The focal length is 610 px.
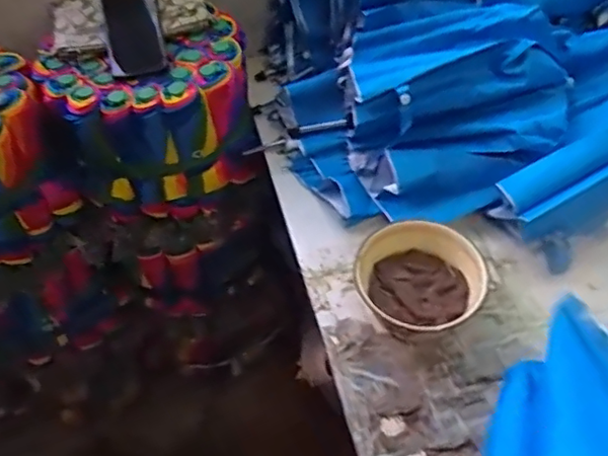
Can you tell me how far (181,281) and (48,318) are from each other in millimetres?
241

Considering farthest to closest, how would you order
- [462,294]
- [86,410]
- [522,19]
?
[86,410] > [522,19] > [462,294]

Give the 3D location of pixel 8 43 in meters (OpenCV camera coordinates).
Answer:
(-0.464, -0.291, 0.954)

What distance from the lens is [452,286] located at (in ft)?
2.317

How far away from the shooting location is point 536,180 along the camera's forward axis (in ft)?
2.442

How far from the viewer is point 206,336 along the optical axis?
125.5 centimetres

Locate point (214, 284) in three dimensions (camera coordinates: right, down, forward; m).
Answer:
(-0.168, 0.105, 1.136)

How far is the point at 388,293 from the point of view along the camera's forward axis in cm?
70.7

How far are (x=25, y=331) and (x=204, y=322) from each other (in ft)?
1.069

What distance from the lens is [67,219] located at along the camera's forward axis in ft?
3.114

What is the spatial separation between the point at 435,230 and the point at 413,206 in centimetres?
9.3

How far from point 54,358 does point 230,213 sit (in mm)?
508

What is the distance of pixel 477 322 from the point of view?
0.715m

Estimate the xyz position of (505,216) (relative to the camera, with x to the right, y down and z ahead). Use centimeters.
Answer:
(25.4, -1.5, 76.5)

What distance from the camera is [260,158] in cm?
94.7

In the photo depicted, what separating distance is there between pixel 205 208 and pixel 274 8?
33.9 centimetres

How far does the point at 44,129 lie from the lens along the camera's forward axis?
838mm

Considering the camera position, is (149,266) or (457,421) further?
(149,266)

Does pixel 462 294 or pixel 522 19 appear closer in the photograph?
pixel 462 294

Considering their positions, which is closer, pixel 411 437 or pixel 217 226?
pixel 411 437

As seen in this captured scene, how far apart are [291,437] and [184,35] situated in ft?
3.324

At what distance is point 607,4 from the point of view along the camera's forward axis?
2.767 ft

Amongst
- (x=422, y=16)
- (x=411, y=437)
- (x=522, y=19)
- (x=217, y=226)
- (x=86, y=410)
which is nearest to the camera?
(x=411, y=437)
